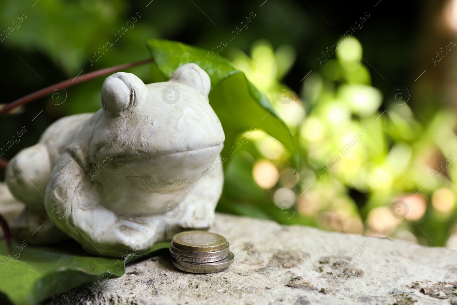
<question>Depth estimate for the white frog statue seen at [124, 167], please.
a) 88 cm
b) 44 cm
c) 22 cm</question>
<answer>c</answer>
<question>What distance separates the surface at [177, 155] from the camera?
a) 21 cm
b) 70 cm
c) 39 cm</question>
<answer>a</answer>
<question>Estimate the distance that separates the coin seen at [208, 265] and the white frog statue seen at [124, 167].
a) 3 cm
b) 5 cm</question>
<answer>b</answer>
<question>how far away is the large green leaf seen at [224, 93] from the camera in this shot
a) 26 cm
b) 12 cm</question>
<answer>a</answer>
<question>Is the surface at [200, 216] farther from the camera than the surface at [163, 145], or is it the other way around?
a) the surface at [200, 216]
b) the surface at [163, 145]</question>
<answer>a</answer>
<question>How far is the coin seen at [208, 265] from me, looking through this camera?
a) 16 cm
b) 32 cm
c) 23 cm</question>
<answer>c</answer>
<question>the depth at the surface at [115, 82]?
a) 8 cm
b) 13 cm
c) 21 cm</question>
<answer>c</answer>
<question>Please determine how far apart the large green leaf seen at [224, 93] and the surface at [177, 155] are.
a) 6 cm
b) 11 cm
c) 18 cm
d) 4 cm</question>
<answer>a</answer>
